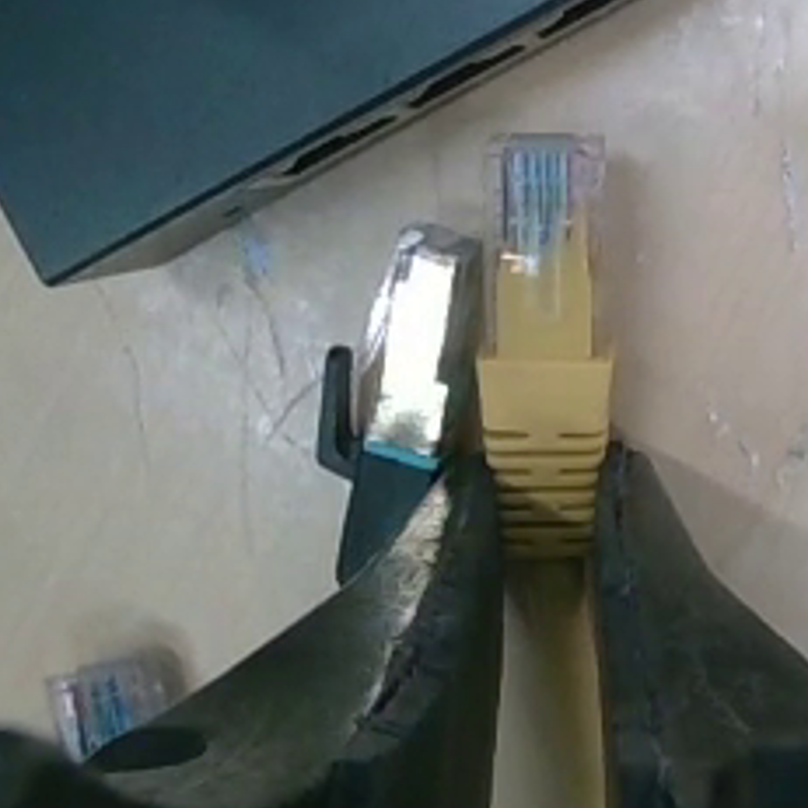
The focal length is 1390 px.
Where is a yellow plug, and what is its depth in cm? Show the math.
Pixel: (543, 369)
Edges: (543, 138), (543, 557)
Size in the image = 557 - 138 = 419 px
True size ≈ 4.4 cm
Depth = focal length · true size / size in the image = 1390 · 4.4 / 419 = 14.6 cm
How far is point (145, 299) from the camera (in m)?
0.153
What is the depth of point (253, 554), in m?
0.155
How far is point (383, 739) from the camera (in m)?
0.076
